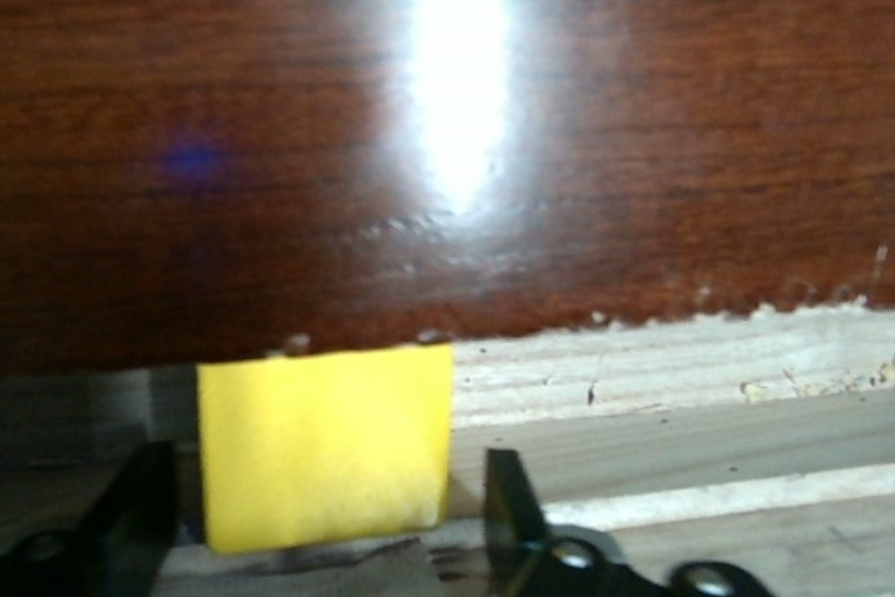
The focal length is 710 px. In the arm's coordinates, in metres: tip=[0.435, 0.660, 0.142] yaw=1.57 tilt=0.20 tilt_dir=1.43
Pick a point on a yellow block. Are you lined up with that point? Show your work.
Yellow block: at (325, 449)
Where the gripper would land: (334, 479)
Error right in the picture ~ -0.004 m
Error up in the picture ~ 0.018 m
Picture right, in the arm's axes = (cos(yaw), sin(yaw)) = (cos(1.57), sin(1.57)) = (0.001, 1.000)
Picture up, in the arm's axes = (-sin(yaw), cos(yaw)) = (-1.000, 0.001)
Move = error right * picture right + error up * picture up = -0.004 * (0.001, 1.000) + 0.018 * (-1.000, 0.001) = (-0.018, -0.004) m
New position = tip + move = (0.435, 0.660) + (-0.018, -0.004) = (0.417, 0.656) m
Distance to move = sqrt((-0.018)**2 + (-0.004)**2) = 0.018 m
Lined up (within 0.02 m)? 0.018 < 0.02, so yes
